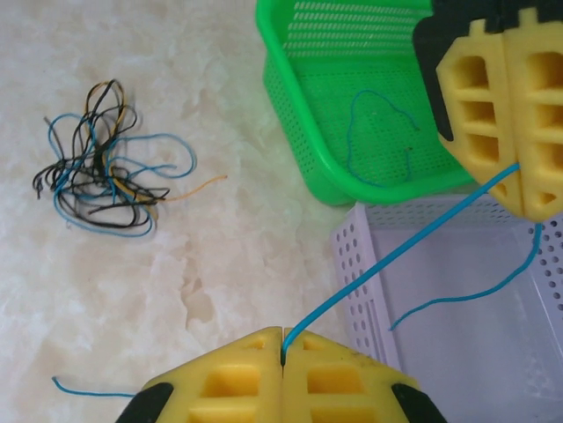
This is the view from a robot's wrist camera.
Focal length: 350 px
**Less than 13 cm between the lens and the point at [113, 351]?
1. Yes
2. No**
2. No

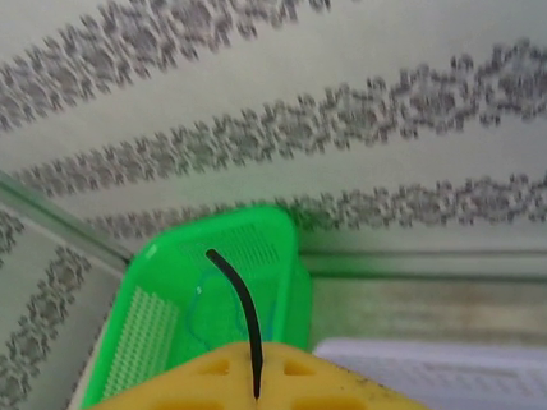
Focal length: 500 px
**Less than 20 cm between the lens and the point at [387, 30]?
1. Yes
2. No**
2. No

